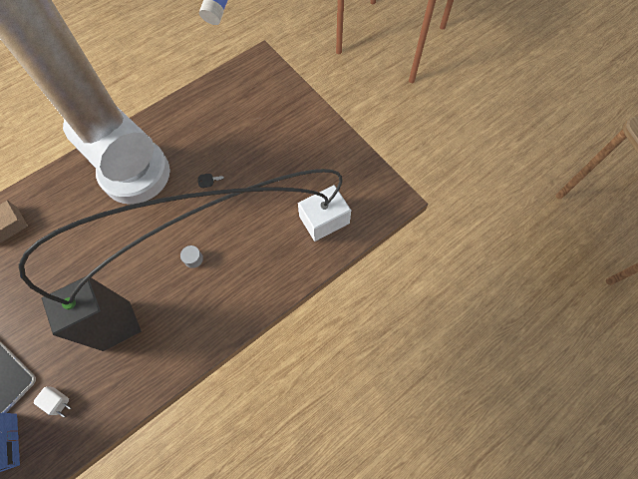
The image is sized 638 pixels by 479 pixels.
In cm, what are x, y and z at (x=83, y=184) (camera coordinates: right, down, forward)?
(-43.5, -10.2, 80.0)

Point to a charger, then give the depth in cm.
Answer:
(52,401), 63.1 cm

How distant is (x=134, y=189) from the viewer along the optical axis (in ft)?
2.476

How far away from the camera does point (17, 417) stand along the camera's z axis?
64.6cm

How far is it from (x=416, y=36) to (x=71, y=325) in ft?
6.802

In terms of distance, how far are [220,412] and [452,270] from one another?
977mm

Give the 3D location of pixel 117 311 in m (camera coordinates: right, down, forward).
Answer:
(-0.291, 0.104, 0.626)

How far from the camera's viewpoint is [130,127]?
2.193 feet

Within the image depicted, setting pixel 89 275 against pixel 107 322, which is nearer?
pixel 89 275

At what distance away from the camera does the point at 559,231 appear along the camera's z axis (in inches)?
67.40

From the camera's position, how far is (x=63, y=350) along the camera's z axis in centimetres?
68.3

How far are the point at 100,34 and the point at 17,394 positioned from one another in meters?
2.054

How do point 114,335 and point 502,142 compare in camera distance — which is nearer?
point 114,335

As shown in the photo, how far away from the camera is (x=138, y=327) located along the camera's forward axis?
683 millimetres

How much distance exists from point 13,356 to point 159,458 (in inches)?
36.00

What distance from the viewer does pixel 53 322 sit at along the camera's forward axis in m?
0.558

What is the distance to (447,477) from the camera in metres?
1.385

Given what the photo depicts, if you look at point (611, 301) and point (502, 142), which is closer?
point (611, 301)
